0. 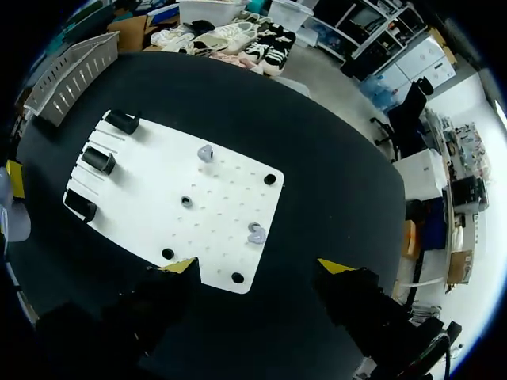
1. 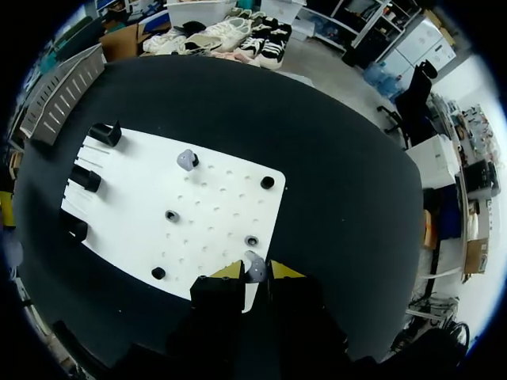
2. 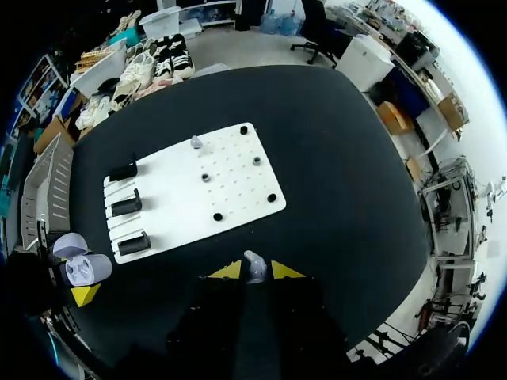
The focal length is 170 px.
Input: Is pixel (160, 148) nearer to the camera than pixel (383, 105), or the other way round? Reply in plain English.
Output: Pixel (160, 148) is nearer the lens.
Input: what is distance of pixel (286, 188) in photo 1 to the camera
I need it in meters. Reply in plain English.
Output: Maybe 0.187 meters.
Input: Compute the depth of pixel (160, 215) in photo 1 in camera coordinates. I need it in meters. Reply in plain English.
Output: Looks like 0.148 meters.
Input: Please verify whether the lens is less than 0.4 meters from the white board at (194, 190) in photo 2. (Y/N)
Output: Y
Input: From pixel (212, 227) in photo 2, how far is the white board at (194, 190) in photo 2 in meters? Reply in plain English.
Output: 0.060 meters
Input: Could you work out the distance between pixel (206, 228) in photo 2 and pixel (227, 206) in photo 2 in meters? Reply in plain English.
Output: Roughly 0.045 meters.
